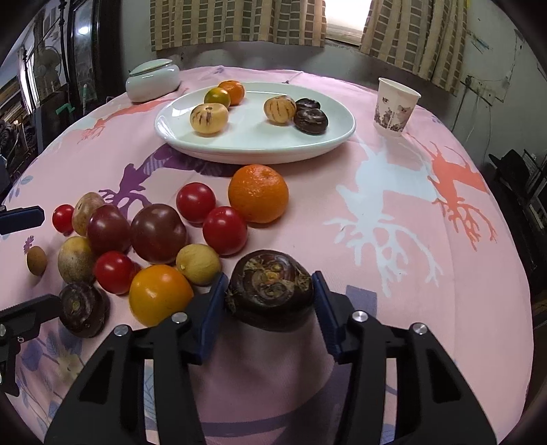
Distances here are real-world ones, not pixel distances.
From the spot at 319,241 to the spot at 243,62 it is 106.0 centimetres.
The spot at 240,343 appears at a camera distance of 10.4 centimetres.
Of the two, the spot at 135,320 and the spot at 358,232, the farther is the spot at 358,232.
